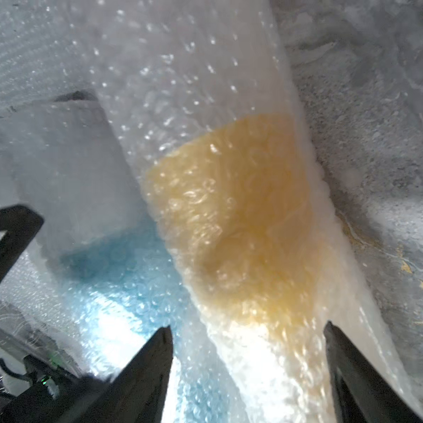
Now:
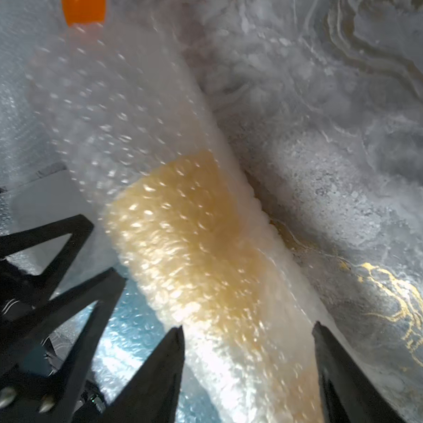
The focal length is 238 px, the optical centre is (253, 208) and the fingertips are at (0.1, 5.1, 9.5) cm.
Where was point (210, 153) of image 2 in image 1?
[290, 117]
